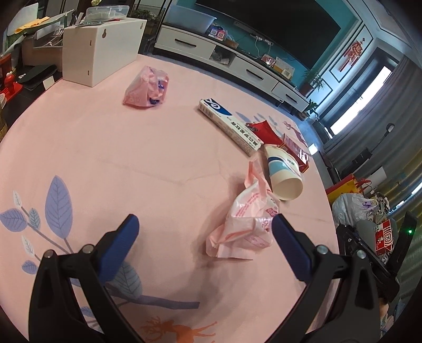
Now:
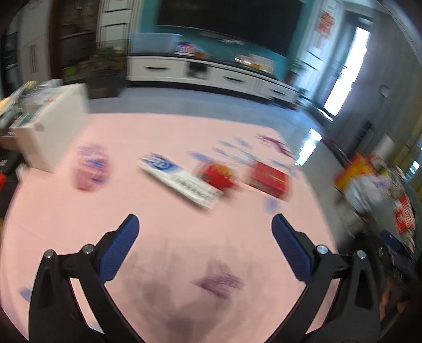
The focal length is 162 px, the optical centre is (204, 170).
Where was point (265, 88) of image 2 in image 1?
[280, 91]
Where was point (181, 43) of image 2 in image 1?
[215, 27]
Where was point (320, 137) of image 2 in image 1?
[318, 150]
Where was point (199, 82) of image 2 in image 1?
[221, 67]
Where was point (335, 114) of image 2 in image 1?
[336, 134]
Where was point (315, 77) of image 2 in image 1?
[329, 96]
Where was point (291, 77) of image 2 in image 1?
[306, 89]
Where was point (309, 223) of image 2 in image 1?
[316, 196]
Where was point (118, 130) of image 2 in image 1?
[169, 73]
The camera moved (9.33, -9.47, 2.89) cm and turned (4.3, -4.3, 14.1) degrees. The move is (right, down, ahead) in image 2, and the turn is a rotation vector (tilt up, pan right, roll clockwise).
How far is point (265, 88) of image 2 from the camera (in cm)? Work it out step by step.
In image 1: (280, 91)
Lens distortion: too large to triangulate
Estimated depth: about 171.8 cm
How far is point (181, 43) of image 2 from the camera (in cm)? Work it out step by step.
In image 1: (215, 27)
Lens distortion: too large to triangulate
Estimated depth: about 131.9 cm
